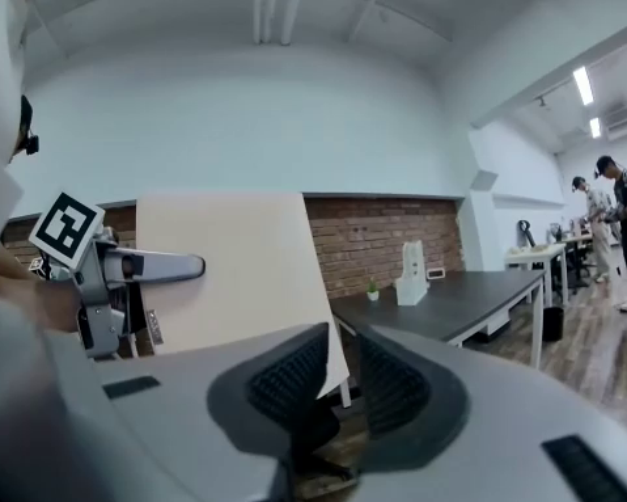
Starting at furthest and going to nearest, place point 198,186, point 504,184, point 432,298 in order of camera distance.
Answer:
point 504,184
point 198,186
point 432,298

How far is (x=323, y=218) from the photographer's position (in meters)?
1.284

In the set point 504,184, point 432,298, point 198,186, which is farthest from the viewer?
point 504,184

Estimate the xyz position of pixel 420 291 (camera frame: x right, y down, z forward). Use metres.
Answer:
(0.551, 0.226, 0.934)

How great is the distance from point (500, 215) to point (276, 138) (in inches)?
111.30

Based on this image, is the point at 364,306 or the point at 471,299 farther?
the point at 364,306

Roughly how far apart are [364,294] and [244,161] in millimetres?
1110

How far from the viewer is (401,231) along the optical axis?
1.422 m

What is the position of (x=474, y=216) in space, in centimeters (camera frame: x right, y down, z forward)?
(146.4, -28.0, 142.1)

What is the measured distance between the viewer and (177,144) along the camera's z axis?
987 millimetres

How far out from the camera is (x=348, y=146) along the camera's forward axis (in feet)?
3.996

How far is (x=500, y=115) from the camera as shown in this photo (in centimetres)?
108.2

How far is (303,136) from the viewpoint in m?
1.152

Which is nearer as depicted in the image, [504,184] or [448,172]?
[448,172]

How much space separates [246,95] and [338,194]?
93.9cm

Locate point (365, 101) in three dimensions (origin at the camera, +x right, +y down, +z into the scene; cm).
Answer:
(39.2, -121.0, 128.7)

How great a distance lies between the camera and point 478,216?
56.09 inches

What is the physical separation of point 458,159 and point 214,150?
204.1 cm

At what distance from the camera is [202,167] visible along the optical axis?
3.339 feet

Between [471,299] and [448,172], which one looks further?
[448,172]

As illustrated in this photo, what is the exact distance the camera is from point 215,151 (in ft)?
3.396

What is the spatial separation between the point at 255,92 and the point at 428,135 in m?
1.510

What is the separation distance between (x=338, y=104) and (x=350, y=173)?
59.6 centimetres
